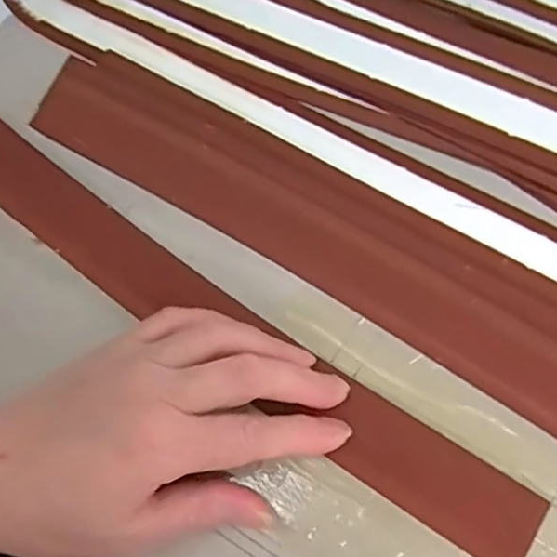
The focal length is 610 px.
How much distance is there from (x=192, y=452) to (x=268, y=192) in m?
0.141

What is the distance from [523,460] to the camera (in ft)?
0.854

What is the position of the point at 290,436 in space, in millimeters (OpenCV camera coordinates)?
(5, 66, 257)

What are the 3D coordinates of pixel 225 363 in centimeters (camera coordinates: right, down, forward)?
(-2.2, 3.5, 25.5)

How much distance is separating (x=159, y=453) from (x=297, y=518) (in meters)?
0.068

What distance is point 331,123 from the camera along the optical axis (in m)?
0.338

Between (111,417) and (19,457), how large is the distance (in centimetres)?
3.7

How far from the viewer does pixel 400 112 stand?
32.4 centimetres

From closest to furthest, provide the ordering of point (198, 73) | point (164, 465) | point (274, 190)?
point (164, 465), point (274, 190), point (198, 73)

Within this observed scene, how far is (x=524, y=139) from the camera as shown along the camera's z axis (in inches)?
11.71

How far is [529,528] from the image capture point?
0.819 ft

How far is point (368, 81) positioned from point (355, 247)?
9.4cm

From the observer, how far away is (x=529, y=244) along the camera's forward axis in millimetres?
297

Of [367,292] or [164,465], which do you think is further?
[367,292]

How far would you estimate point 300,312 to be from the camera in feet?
0.978

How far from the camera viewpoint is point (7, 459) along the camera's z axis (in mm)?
242

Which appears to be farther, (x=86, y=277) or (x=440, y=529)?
(x=86, y=277)

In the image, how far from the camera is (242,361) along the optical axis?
0.834ft

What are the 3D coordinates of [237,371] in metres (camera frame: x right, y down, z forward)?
(-0.016, 0.038, 0.251)

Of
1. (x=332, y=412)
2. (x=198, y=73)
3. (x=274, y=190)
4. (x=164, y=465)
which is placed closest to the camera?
(x=164, y=465)

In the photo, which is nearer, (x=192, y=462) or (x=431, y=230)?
(x=192, y=462)

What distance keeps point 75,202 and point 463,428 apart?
231 mm

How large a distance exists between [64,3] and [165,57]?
7.5 cm
